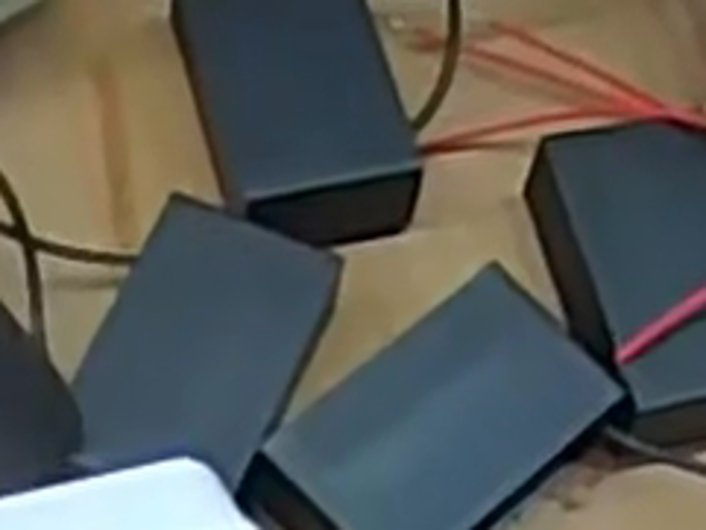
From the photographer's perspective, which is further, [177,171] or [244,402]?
[177,171]

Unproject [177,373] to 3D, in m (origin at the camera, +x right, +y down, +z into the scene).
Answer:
(-0.025, 0.016, 0.307)

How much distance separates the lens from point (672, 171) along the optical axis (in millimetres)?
333

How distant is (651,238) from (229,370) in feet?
0.222

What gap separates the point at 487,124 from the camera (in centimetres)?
34.9

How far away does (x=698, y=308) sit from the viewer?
31.8cm

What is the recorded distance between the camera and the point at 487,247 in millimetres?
340

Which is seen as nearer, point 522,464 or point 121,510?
point 121,510

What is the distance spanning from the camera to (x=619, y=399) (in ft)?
1.024

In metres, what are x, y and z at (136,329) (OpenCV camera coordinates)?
(-0.032, 0.009, 0.310)

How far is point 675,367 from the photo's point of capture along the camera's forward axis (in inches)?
12.44

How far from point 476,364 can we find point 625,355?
2.2 centimetres

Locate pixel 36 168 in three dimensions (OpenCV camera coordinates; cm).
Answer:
(-5.1, -1.5, 33.9)

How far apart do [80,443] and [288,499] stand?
31 millimetres

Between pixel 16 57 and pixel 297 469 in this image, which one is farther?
pixel 16 57

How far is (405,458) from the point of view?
0.304 meters

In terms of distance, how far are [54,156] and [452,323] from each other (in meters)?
0.073

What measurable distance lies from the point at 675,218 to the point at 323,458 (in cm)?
6.8

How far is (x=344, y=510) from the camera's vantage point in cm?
29.8

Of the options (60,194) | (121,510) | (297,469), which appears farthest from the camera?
(60,194)

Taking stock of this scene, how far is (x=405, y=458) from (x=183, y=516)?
0.168ft

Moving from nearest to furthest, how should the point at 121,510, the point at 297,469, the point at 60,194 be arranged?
the point at 121,510 → the point at 297,469 → the point at 60,194

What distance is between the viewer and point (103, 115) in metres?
0.347
